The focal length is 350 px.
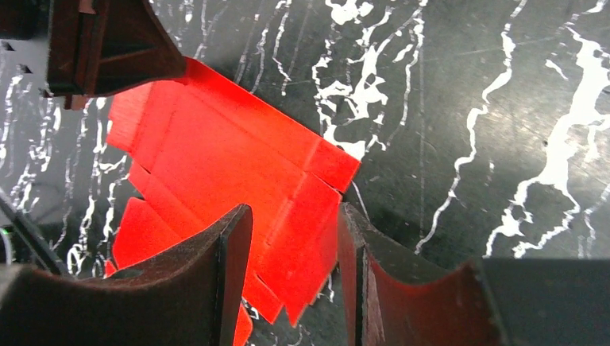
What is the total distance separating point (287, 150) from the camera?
0.721ft

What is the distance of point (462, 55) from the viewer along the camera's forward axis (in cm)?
16.7

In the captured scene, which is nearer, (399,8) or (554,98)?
(554,98)

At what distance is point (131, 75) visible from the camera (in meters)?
0.212

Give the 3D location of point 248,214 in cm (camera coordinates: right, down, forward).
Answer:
(-2.2, 1.6, 13.6)

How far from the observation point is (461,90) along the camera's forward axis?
16.7cm

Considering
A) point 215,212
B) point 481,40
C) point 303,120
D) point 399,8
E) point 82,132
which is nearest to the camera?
point 481,40

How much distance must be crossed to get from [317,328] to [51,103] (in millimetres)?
377

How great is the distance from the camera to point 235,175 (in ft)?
0.790

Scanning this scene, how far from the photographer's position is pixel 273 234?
0.225 m

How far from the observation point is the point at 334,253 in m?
0.204

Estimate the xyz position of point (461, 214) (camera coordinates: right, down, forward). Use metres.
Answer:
(0.077, 0.020, 0.168)

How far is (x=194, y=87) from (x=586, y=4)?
235 millimetres

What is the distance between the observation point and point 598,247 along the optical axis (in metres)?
0.141

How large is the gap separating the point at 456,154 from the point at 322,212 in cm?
8.2

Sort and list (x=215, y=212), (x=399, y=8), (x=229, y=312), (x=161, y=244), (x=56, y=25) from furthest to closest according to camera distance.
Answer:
(x=161, y=244), (x=215, y=212), (x=399, y=8), (x=56, y=25), (x=229, y=312)

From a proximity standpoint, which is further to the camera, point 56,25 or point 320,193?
point 320,193

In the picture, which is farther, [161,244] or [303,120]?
[161,244]

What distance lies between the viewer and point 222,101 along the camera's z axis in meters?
0.247

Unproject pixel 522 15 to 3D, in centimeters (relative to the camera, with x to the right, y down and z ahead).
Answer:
(10.0, -7.2, 15.4)

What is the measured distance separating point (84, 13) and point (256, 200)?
136 mm

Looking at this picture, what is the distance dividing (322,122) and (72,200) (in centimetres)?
30.0
